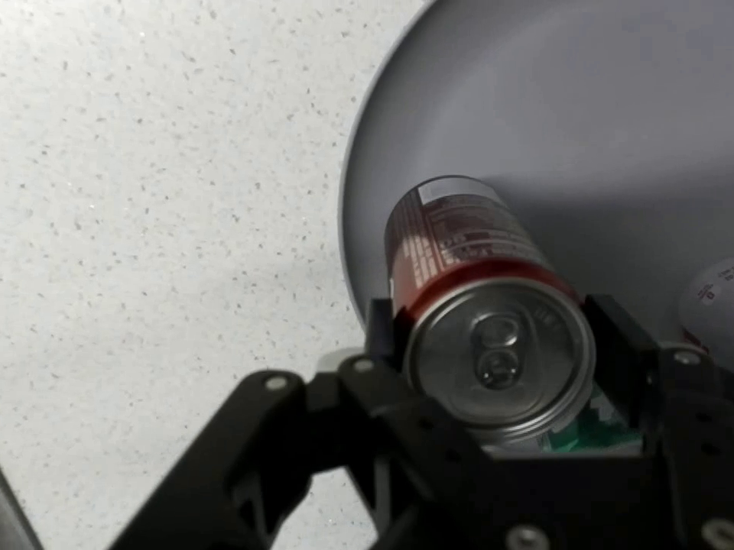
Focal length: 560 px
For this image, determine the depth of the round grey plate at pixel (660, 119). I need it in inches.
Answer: 9.7 inches
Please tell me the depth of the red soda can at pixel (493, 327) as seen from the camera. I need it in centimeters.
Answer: 15.0 centimeters
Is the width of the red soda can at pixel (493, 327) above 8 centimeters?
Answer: no
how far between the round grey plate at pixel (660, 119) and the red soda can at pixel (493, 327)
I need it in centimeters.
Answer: 15.7 centimeters
